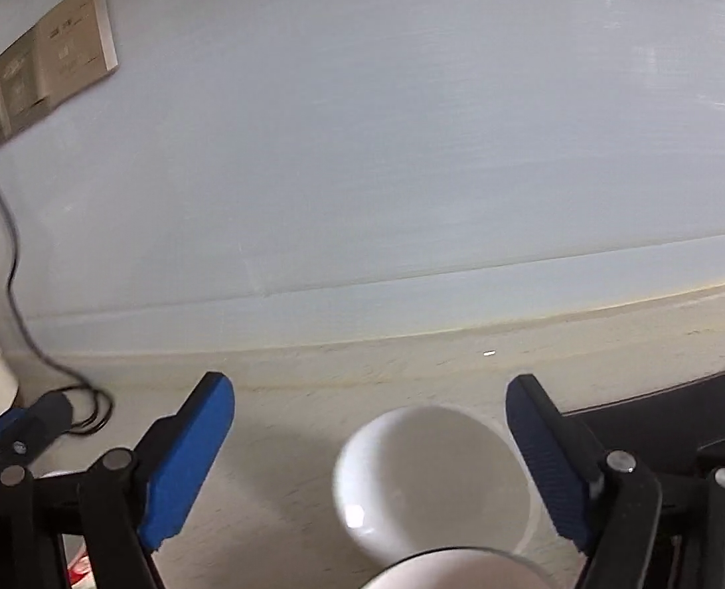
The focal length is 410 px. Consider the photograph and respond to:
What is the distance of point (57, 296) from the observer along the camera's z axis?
14.48 inches

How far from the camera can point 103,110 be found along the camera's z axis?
0.26m

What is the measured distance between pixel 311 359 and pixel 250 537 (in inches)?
6.32

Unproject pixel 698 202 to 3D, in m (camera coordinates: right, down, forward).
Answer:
(0.281, -0.073, 0.251)

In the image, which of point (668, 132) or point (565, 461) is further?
point (668, 132)

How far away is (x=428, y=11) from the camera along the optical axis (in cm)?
21.0

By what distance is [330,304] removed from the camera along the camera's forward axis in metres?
0.33

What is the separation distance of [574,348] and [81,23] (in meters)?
0.49

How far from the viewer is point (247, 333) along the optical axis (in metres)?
0.36

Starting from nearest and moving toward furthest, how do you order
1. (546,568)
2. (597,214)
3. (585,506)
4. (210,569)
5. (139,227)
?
(585,506)
(546,568)
(210,569)
(597,214)
(139,227)

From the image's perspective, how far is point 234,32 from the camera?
0.738 ft

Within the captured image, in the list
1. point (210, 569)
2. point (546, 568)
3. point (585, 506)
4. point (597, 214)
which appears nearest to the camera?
point (585, 506)

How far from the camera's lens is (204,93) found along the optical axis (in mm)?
249

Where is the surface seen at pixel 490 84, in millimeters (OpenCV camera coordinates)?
(82, -135, 231)

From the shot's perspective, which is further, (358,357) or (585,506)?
(358,357)

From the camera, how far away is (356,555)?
22.4 centimetres

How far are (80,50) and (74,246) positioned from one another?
0.19 metres

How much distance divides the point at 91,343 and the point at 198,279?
0.20 meters

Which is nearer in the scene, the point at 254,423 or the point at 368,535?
the point at 368,535

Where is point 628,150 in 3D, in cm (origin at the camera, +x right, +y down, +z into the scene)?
(19.4, -10.3, 24.1)

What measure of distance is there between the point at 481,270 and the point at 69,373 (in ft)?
1.61

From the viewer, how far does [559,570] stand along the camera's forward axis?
0.598ft

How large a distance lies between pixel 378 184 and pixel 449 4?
0.436ft
